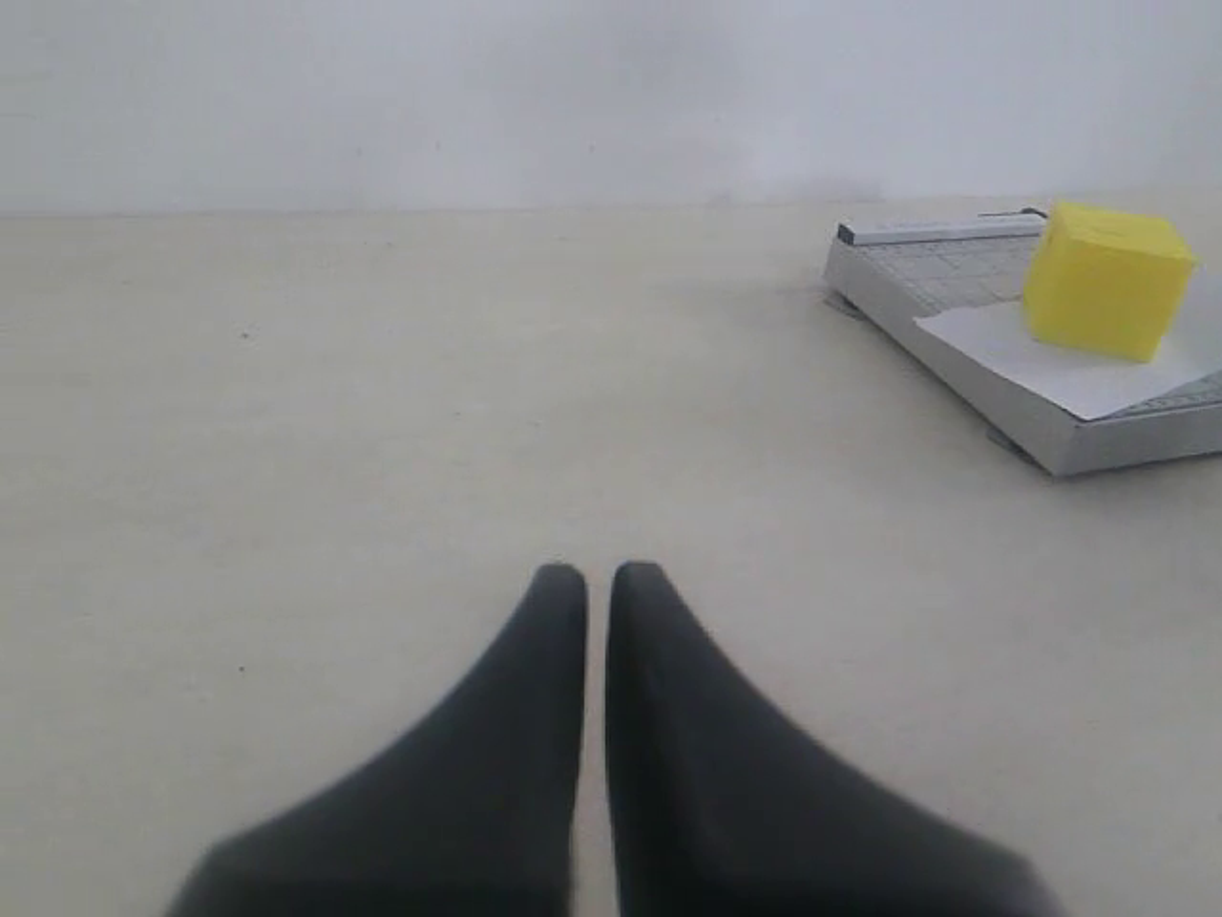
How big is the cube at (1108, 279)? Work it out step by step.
Physical size ≈ 8.0 cm
Edges: (1095, 350), (1122, 212)
Size in pixels = √((1122 - 1095)² + (350 - 212)²) = 141 px
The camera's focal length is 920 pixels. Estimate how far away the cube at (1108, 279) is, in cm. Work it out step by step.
Depth = focal length × physical size / size in pixels = 920 × 8.0 / 141 = 52.2 cm
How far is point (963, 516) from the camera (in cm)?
43.6
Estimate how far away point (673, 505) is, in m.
0.420
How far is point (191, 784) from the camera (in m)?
0.289
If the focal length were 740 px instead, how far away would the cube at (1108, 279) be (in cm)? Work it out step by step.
Depth = focal length × physical size / size in pixels = 740 × 8.0 / 141 = 42.0 cm
